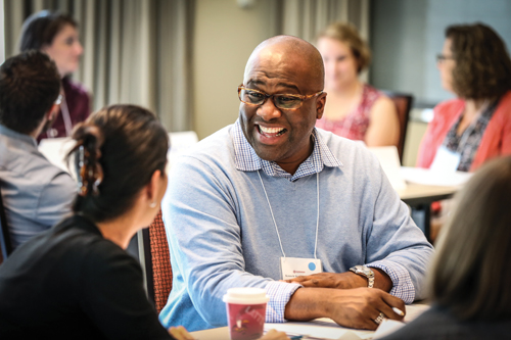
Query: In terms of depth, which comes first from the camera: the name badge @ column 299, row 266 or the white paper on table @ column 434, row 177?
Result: The name badge, I think.
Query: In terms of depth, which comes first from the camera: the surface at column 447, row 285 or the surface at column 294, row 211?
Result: The surface at column 447, row 285, I think.
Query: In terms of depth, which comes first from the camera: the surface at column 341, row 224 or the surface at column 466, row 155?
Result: The surface at column 341, row 224, I think.
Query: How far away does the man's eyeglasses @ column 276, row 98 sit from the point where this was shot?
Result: I'd estimate 5.5 ft.
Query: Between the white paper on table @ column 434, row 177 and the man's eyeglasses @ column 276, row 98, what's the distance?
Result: I get 4.3 ft.
